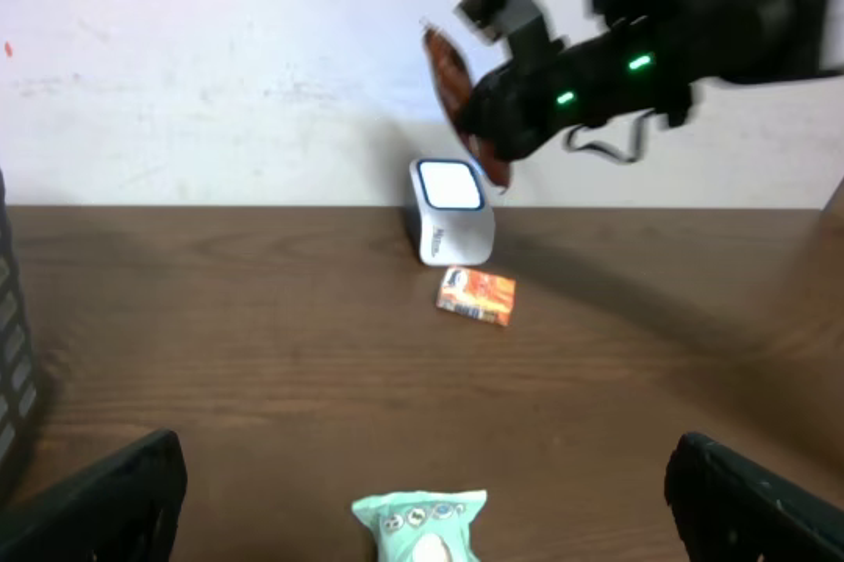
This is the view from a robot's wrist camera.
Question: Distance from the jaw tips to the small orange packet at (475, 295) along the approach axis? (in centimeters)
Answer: 40.1 cm

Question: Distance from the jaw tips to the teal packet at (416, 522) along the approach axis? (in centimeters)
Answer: 14.0 cm

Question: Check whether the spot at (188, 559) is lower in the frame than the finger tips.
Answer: yes

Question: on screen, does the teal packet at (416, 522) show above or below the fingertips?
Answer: below

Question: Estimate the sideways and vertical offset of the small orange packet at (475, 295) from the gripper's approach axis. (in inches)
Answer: right: 2.2 in, then down: 6.9 in

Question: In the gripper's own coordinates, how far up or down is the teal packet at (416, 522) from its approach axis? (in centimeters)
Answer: down: 19.3 cm

